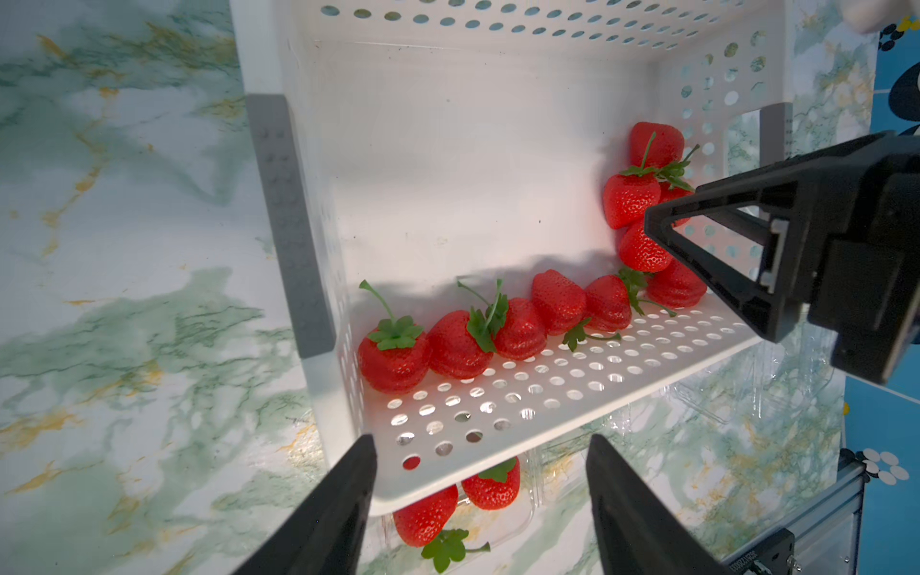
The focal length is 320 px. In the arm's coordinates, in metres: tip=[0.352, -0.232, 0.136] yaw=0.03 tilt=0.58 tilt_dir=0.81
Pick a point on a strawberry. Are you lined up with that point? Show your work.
Strawberry: pixel (394, 350)
Going straight down, the gripper lands at: (406, 361)
Offset right in the image ~ -0.006 m
Offset up in the image ~ 0.005 m
Image right, in the arm's axes = (cos(yaw), sin(yaw)) = (cos(0.03), sin(0.03)) = (1.000, 0.030)
Image up, in the arm's axes = (-sin(yaw), cos(yaw)) = (-0.030, 1.000)
Move = offset right * image right + offset up * image up = -0.006 * (1.000, 0.030) + 0.005 * (-0.030, 1.000) = (-0.006, 0.005) m
Goal = tip + move = (0.352, -0.232) + (-0.006, 0.005) = (0.346, -0.227) m
Distance to move = sqrt((-0.006)**2 + 0.005**2) = 0.008 m
Lined up (within 0.02 m)? 0.008 < 0.02, so yes
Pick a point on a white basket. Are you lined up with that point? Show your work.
White basket: pixel (461, 130)
Going straight down, the gripper lands at: (406, 361)
Offset right in the image ~ 0.045 m
Offset up in the image ~ 0.128 m
Image right, in the arm's axes = (cos(yaw), sin(yaw)) = (cos(0.03), sin(0.03)) = (1.000, 0.030)
Image up, in the arm's axes = (-sin(yaw), cos(yaw)) = (-0.030, 1.000)
Move = offset right * image right + offset up * image up = 0.045 * (1.000, 0.030) + 0.128 * (-0.030, 1.000) = (0.041, 0.129) m
Goal = tip + move = (0.352, -0.232) + (0.041, 0.129) = (0.393, -0.103) m
Distance to move = sqrt(0.041**2 + 0.129**2) = 0.135 m
Lined up (within 0.02 m)? 0.135 >= 0.02, so no
